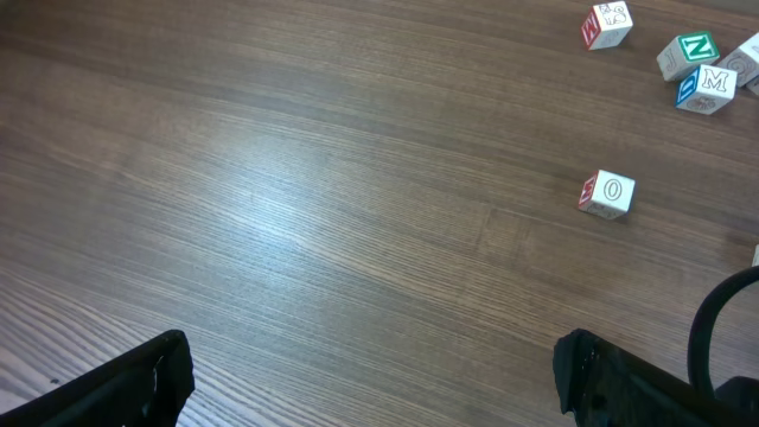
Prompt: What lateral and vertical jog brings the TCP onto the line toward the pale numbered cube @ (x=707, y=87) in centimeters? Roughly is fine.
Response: 29 cm to the right and 2 cm up

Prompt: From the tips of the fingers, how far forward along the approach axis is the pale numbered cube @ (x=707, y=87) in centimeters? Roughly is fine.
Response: 29 cm

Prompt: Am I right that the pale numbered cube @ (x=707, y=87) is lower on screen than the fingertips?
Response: no

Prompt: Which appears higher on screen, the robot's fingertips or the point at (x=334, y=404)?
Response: the robot's fingertips

